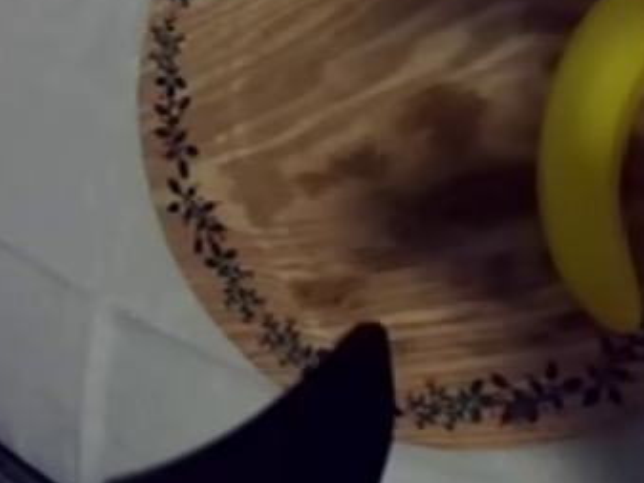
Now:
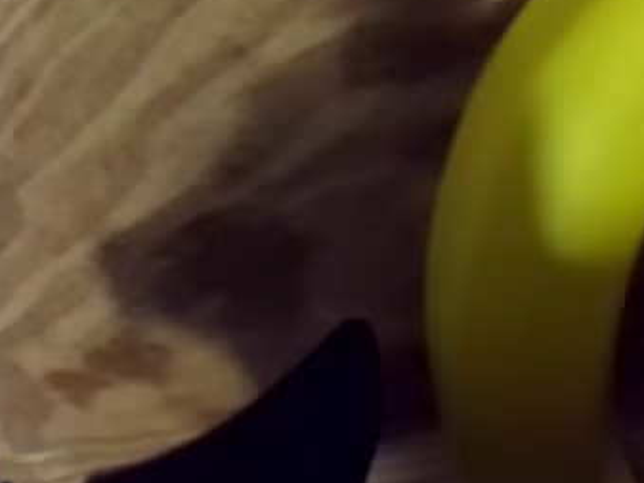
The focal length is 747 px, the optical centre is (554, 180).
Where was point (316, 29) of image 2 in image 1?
[510, 4]
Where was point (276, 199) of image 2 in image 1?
[474, 81]
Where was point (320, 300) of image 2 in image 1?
[484, 134]
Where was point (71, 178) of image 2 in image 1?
[363, 60]
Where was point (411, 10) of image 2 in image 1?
[554, 3]
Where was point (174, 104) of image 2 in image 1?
[433, 30]
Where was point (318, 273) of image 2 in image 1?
[486, 120]
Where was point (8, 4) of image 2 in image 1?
out of view
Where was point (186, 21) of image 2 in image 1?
out of view
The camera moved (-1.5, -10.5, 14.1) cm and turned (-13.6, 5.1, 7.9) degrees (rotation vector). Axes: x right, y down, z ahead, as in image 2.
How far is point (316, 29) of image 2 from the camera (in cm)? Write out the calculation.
Same point in image 1: (510, 4)
Lens distortion: too large to triangulate
Depth ≈ 12.4 cm
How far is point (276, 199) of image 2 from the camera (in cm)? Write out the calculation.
Same point in image 1: (474, 81)
Lens distortion: too large to triangulate
Depth ≈ 13.4 cm
